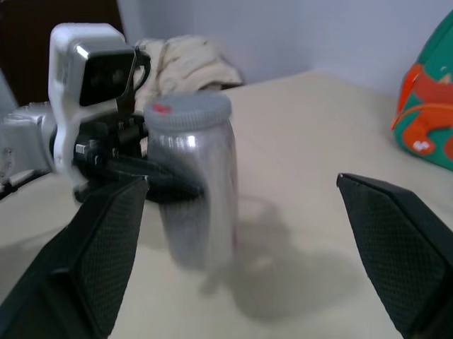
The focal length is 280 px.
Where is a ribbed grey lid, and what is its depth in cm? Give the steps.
Pixel: (182, 112)
Edge pixels: (144, 116), (231, 107)
Size in the image = sqrt((231 - 144)^2 + (116 - 107)^2) = 87 px
Physical size ≈ 5.2 cm
Depth = focal length * physical size / size in the image = 280 * 5.2 / 87 = 16.7 cm
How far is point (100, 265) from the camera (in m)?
0.065
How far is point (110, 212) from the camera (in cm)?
7.1
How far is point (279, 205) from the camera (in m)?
0.346
